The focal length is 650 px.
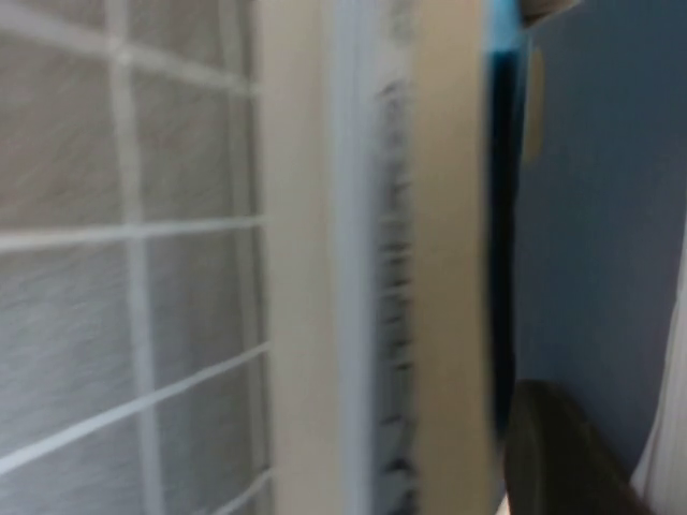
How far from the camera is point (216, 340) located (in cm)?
18.5

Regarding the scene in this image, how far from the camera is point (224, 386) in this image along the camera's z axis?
18.8 cm

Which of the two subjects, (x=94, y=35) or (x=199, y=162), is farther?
(x=199, y=162)

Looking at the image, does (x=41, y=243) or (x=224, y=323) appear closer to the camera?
(x=41, y=243)

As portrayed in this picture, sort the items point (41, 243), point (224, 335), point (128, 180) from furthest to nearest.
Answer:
point (224, 335) → point (128, 180) → point (41, 243)

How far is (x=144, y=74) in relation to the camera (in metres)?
0.16

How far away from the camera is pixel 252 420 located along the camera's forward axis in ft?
0.66

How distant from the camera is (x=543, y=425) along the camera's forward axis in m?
0.09

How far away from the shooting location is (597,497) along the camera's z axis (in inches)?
2.93

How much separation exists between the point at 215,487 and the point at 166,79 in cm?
11.1

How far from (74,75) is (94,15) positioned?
0.02m

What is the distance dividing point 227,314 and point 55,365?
0.201 feet

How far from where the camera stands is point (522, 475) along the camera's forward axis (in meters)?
0.10

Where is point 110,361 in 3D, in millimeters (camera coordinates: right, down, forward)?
(-52, 22, 149)

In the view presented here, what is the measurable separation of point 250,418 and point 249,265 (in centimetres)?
4.8

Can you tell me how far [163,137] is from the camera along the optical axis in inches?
6.56

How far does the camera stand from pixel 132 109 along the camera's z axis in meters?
0.16

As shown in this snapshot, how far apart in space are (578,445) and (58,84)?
122 millimetres

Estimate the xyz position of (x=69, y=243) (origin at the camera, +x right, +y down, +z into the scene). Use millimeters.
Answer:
(-58, -5, 139)

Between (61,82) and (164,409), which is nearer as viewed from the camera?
(61,82)

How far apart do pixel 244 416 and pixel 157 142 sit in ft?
0.28

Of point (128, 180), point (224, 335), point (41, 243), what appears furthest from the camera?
point (224, 335)

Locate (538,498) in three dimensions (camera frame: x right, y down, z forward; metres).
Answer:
(0.023, 0.027, 0.076)
